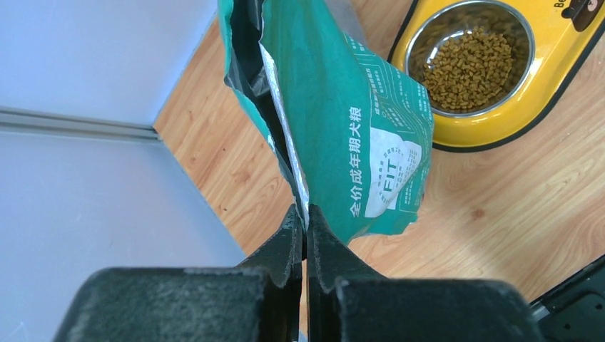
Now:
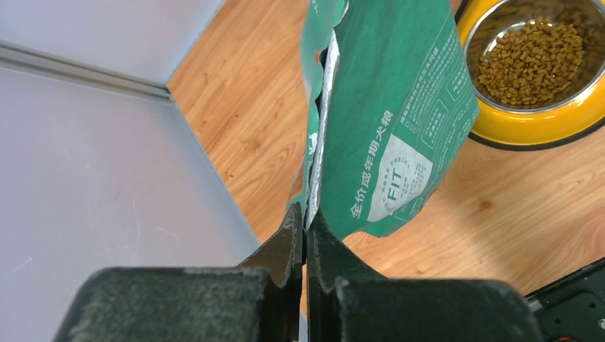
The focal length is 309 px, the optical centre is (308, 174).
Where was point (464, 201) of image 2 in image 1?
[457, 212]
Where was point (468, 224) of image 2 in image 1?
[464, 234]
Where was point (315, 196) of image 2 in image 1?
moved
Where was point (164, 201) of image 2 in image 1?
[159, 243]
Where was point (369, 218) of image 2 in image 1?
moved
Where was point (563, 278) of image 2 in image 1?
[566, 281]
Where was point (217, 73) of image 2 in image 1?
[202, 110]
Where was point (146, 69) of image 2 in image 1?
[132, 113]
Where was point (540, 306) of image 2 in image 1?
[547, 312]
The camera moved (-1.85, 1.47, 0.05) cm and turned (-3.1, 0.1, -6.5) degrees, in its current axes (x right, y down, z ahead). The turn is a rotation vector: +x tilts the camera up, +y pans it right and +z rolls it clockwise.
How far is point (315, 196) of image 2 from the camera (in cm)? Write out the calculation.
Match in image 1: it moved, so can't triangulate
Depth by eye ≈ 12.0 cm
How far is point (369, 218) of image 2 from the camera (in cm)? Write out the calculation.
Match in image 1: it moved, so can't triangulate
Depth by eye ≈ 18.0 cm
